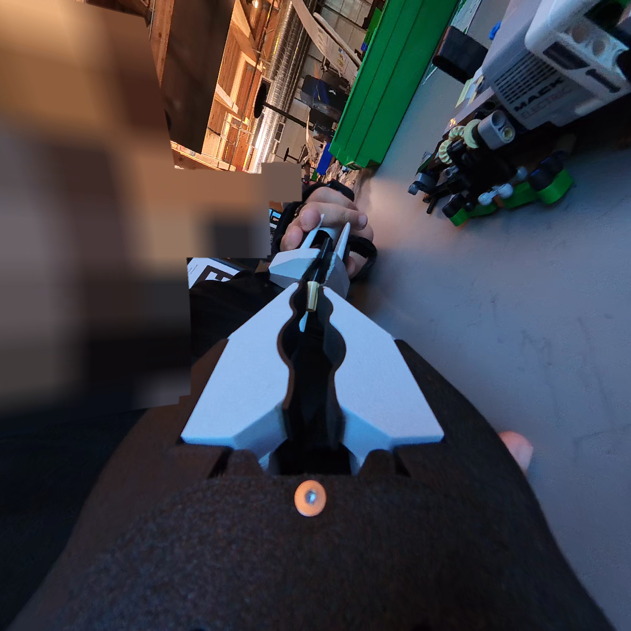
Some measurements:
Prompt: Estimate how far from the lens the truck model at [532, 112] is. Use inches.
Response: 4.2 inches

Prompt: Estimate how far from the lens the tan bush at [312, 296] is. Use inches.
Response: 5.4 inches

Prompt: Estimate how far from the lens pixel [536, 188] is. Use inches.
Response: 4.8 inches

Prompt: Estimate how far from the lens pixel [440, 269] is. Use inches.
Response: 7.8 inches

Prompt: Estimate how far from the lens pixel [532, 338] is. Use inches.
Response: 4.5 inches

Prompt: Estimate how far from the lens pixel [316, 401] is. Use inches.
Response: 10.7 inches

